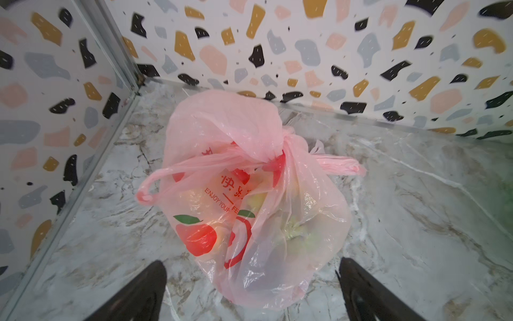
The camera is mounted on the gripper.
**Question:** Please report the distance between the fingertips and the plastic bag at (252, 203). Give it in m. Just the number.
**Answer:** 0.123

